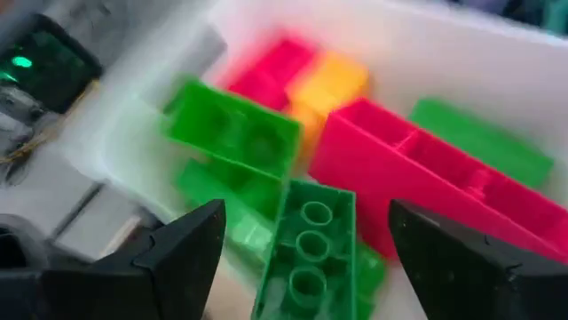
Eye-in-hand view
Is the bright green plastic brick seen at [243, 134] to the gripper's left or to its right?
Horizontally, the bright green plastic brick seen at [243, 134] is offset from the gripper to the left.
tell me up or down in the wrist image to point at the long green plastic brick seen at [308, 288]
Seen from the hand camera, aiming at the long green plastic brick seen at [308, 288] calls for a shift down.
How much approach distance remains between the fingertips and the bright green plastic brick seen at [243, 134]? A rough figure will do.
The fingertips would draw level with the bright green plastic brick seen at [243, 134] after a forward move of 5cm.
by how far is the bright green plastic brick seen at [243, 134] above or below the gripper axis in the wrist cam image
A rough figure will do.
In the gripper's frame, the bright green plastic brick seen at [243, 134] sits relative to its pointing line, up or down, at 2cm up.
